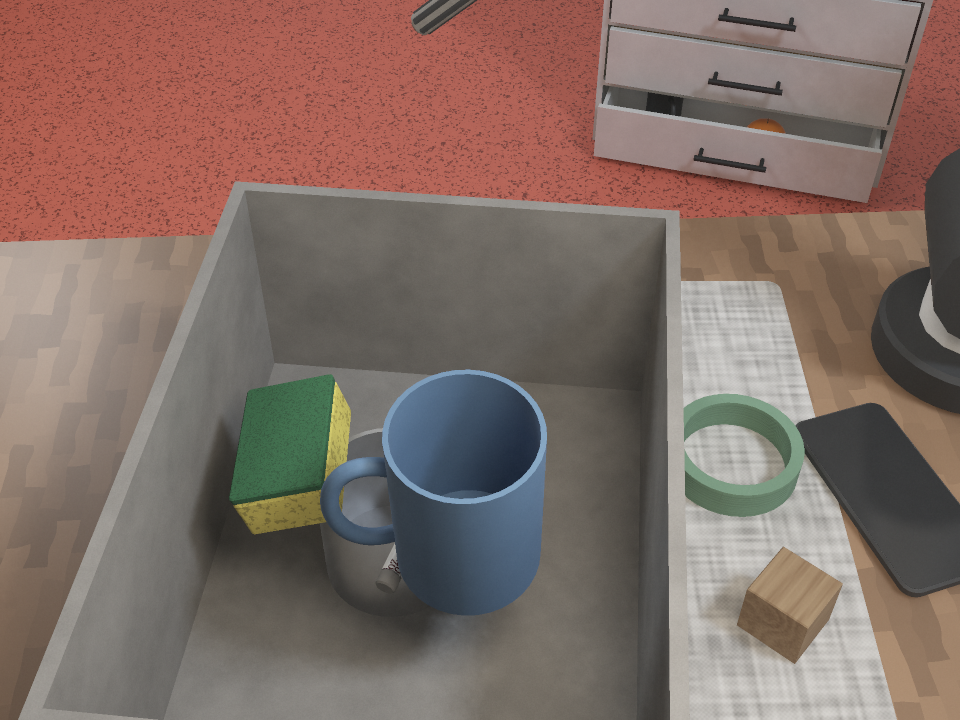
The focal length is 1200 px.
### Does the phone near (888, 495) fall at a range of less than 410 mm from the camera?
nope

### Would the sponge near (289, 452) be more than 300 mm from the camera in this shot?
yep

### Find the depth of the mug near (457, 459). Report lengths in mm. Just the number.
687

### is the spot at (746, 603) behind the spot at (273, 132) depth-wise
nope

### distance from camera to the spot at (594, 597) (mm)? Just the number.
780

### Depth estimate for the spot at (377, 183), please. Report lengths in mm. Just the number.
2297

### How far does the spot at (558, 448) lie from the point of view of this shot (mm)? Just the number.
868

